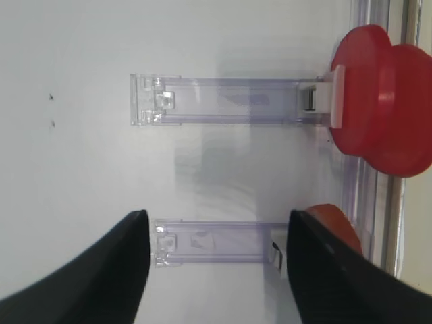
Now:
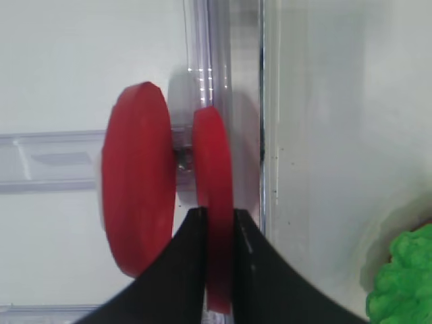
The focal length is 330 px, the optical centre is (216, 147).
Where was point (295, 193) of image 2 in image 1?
hidden
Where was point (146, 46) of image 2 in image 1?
[323, 20]
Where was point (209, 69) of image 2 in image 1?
hidden
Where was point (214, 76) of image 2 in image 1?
hidden
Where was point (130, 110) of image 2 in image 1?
[376, 32]
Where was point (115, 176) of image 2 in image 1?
[384, 61]
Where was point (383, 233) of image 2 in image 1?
out of view
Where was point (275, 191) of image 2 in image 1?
hidden
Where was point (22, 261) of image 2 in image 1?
[201, 181]
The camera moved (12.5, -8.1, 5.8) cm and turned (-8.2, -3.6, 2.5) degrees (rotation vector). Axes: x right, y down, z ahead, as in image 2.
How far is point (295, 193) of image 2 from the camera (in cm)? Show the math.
Match in image 1: hidden, so can't triangulate
Depth by eye: about 18.7 cm
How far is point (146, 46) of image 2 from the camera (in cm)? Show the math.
Match in image 1: (323, 20)
Lens distortion: small
Without the rotation = (323, 20) rotated by (8.2, 3.6, -2.5) degrees = (348, -47)
Parallax in x = 348 - 146 = 202 px
Pixels from centre = 348 - 216 = 132 px
Depth = (focal length * move right - pixels from centre * move ahead) / parallax = (330 * 12.5 - 132 * 5.8) / 202 = (4125 - 765.6) / 202 = 3359.4 / 202 = 16.6 cm
